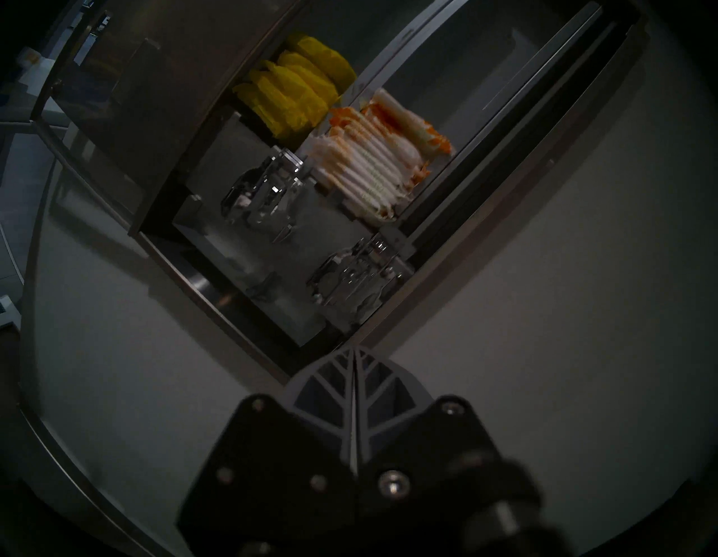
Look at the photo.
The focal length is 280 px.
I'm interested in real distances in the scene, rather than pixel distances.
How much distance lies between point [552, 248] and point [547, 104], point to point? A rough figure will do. around 154 mm
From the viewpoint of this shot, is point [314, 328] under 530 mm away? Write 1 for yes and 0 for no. 1
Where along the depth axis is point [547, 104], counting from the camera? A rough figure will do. around 234 mm
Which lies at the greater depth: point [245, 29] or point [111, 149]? point [111, 149]
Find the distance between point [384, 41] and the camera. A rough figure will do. around 308 mm
